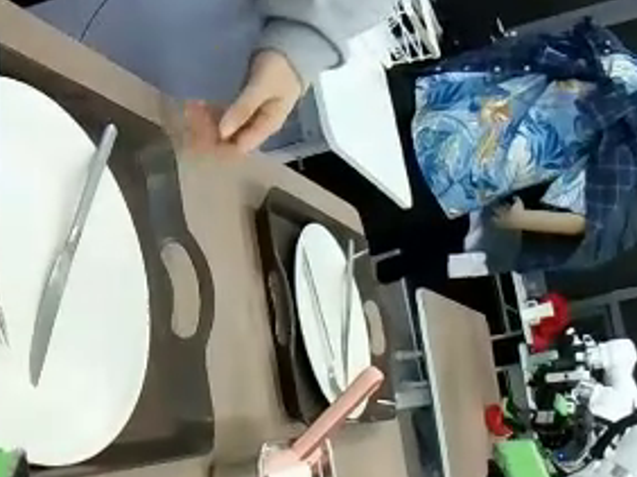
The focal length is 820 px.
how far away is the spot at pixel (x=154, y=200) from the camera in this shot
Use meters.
0.71
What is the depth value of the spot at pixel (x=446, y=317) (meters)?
2.44
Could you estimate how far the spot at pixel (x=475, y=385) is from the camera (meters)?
2.66
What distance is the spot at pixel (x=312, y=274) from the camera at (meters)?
1.03
